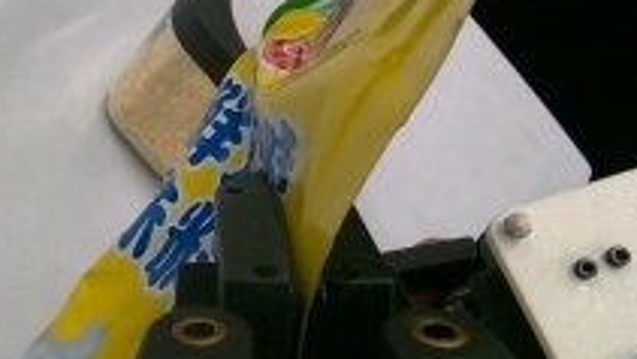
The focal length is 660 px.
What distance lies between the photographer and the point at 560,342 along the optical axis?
5.41 inches

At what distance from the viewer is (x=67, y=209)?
246 millimetres

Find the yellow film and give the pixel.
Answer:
[357, 104]

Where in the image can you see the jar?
(167, 104)

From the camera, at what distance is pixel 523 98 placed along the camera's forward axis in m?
0.49

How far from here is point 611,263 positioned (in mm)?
143

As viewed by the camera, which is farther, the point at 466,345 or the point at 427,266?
the point at 427,266

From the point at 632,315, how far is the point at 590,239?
0.055 ft

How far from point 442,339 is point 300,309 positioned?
1.8cm

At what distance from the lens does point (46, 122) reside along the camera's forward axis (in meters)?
0.25

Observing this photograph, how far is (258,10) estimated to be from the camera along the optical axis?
25.3 centimetres

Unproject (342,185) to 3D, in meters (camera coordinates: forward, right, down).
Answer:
(0.086, 0.003, 0.001)

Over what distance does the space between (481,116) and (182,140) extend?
0.834 ft

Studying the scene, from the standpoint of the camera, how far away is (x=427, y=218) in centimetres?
38.1

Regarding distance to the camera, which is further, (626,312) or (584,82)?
(584,82)

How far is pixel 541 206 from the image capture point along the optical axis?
5.76 inches

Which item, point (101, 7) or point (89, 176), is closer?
point (89, 176)

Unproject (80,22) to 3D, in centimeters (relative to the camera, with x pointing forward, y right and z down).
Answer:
(28.3, -10.6, -7.0)

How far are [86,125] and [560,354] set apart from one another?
7.94 inches
